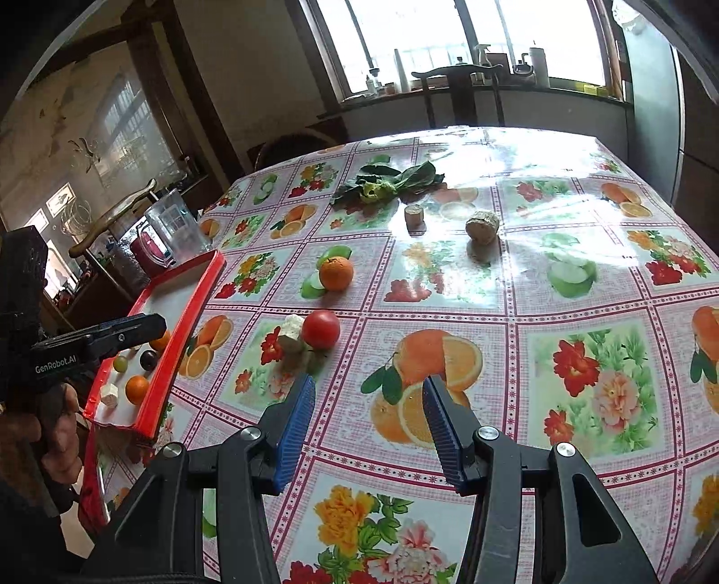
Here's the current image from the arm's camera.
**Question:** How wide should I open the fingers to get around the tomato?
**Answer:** 31 millimeters

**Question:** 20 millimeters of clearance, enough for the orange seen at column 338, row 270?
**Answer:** No

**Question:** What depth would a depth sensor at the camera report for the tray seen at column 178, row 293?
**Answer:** 395 millimeters

